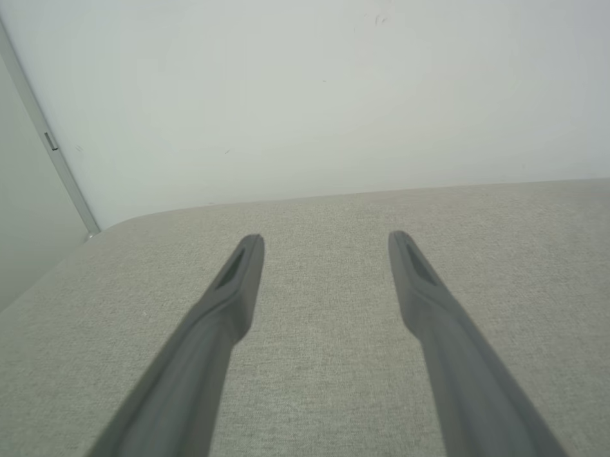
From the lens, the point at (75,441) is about 9 inches away.
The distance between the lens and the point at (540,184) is 17 inches.
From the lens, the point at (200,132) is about 26 inches away.
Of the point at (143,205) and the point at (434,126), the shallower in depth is the point at (434,126).
